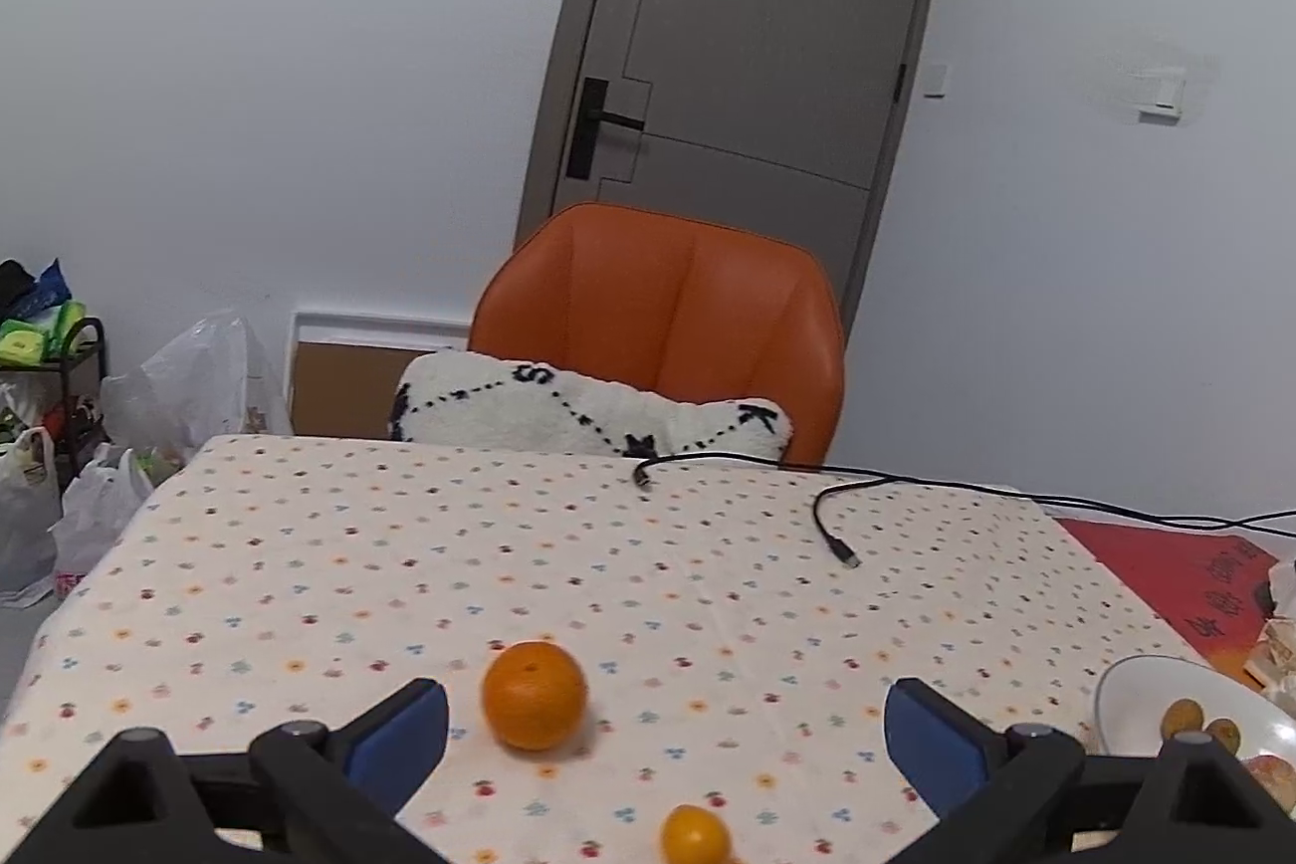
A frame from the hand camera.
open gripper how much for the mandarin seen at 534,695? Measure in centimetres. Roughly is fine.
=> 4 centimetres
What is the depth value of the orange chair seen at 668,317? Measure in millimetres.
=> 970 millimetres
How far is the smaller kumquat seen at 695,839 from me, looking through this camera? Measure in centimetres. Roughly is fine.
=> 24 centimetres
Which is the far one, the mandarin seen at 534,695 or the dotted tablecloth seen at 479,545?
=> The dotted tablecloth
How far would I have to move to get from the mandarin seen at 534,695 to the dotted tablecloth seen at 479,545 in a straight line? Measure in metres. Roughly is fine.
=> 0.16 metres
